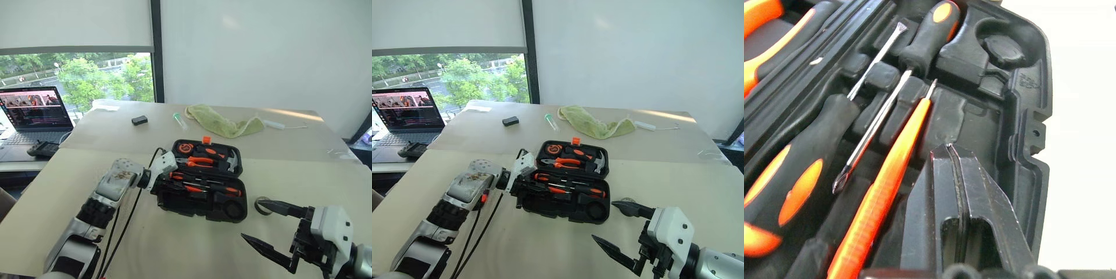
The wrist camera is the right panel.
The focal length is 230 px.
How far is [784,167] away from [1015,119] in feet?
0.430

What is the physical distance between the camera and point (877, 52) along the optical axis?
0.160 meters

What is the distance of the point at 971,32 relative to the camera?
181 mm

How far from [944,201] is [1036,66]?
159 millimetres

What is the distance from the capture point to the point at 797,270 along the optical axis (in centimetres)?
8.5

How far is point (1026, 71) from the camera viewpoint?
172 mm

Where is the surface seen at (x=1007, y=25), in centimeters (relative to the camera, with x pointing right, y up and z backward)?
(6.7, 10.0, -19.8)

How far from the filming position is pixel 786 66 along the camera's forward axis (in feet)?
0.396

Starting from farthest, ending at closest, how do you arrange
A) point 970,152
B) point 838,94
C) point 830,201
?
point 838,94 → point 830,201 → point 970,152

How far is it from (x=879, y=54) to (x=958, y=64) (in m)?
0.055

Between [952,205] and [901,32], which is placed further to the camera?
[901,32]

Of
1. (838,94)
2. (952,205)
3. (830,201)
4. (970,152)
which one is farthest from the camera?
(838,94)

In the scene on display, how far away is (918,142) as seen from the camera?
0.422 ft

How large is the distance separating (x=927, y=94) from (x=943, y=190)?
92 millimetres

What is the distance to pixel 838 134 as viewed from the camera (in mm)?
116

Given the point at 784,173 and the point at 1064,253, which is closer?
the point at 784,173

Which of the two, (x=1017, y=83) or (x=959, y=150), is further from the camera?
(x=1017, y=83)

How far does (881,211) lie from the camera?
3.99 inches

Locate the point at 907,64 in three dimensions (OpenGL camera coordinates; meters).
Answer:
(-0.015, 0.051, -0.154)

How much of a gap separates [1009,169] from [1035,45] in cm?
12.2

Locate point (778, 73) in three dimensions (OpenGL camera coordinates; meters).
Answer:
(-0.078, 0.034, -0.117)

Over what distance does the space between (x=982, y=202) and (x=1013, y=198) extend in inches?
2.57

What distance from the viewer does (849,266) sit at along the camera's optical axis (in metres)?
0.088
